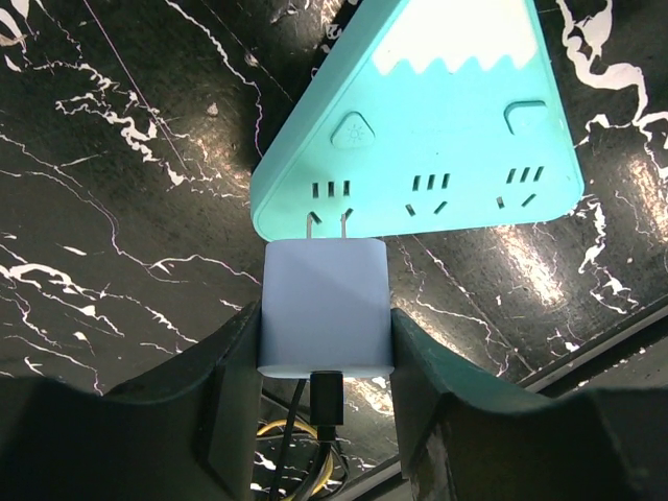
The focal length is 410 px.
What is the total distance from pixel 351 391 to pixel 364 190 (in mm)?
177

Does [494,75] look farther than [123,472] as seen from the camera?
Yes

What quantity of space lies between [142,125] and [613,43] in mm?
213

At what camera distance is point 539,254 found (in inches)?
9.64

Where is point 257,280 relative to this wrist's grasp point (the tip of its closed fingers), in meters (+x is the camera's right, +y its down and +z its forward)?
(-0.042, -0.005, 0.079)

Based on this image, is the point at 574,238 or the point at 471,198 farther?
the point at 574,238

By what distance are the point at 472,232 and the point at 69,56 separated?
205 mm

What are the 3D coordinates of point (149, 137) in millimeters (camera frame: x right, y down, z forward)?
(-82, -52, 178)

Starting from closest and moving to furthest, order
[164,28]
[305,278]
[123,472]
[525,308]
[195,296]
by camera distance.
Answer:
1. [123,472]
2. [305,278]
3. [164,28]
4. [195,296]
5. [525,308]

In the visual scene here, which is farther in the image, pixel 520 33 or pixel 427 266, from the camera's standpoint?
pixel 427 266

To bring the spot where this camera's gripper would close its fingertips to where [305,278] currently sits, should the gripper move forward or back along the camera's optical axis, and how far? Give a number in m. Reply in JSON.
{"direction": "back", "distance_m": 0.021}

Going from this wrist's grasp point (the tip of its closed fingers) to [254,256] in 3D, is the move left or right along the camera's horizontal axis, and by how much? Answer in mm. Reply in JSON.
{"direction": "left", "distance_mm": 42}

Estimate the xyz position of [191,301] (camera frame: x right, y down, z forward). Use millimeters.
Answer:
(-81, 26, 230)

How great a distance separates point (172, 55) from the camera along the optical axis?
162 mm

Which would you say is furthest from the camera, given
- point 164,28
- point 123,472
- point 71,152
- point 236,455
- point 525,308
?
point 525,308

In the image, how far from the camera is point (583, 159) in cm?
21.3

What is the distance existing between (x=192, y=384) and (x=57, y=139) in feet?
0.519

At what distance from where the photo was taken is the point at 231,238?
21.1 centimetres

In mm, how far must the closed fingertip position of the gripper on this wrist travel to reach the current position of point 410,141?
69

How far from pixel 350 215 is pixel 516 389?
11.7 cm

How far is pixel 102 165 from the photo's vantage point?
18.2 centimetres

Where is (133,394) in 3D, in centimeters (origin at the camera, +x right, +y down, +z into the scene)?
(-3.2, 2.2, 6.4)

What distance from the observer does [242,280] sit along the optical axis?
0.743 ft

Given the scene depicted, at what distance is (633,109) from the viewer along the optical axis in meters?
0.201

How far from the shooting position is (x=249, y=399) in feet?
0.353

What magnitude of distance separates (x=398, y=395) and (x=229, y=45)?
0.481 feet

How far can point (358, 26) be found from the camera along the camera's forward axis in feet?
0.449
